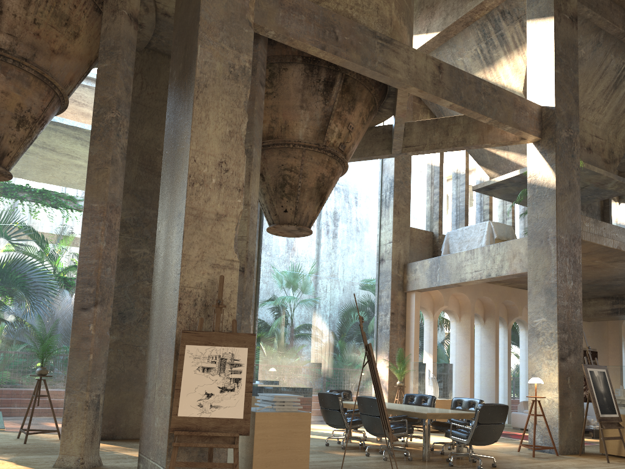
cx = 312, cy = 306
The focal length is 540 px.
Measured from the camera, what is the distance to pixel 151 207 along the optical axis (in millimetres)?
8781

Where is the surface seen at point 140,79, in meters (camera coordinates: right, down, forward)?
(-2.85, -3.76, 8.86)

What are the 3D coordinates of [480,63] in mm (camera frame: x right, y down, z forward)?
(4001, -5799, 12762)

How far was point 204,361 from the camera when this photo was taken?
4950mm

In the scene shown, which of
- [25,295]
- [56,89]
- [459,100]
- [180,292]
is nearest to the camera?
[180,292]

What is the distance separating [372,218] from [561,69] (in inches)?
1971

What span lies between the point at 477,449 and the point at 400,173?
7.51 metres

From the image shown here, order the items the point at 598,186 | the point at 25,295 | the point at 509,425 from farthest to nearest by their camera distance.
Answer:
the point at 25,295
the point at 509,425
the point at 598,186

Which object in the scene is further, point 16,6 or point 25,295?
point 25,295

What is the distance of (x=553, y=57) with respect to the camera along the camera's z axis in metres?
9.95

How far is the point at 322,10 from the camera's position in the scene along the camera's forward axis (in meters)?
7.60

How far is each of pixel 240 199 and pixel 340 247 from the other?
2030 inches

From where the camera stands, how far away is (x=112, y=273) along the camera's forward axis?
257 inches

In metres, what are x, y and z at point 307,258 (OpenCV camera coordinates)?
(-0.53, -4.98, 55.18)

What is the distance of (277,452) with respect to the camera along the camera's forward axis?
6148 mm

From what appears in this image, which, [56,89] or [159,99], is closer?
[56,89]

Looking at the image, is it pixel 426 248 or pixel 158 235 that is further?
pixel 426 248

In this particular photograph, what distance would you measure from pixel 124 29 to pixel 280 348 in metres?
42.6

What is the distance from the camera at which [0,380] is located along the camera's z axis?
115 ft

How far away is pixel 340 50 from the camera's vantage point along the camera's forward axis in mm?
7705

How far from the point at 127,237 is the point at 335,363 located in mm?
48307

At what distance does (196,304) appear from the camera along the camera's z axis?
5399mm

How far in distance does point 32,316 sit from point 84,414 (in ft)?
109
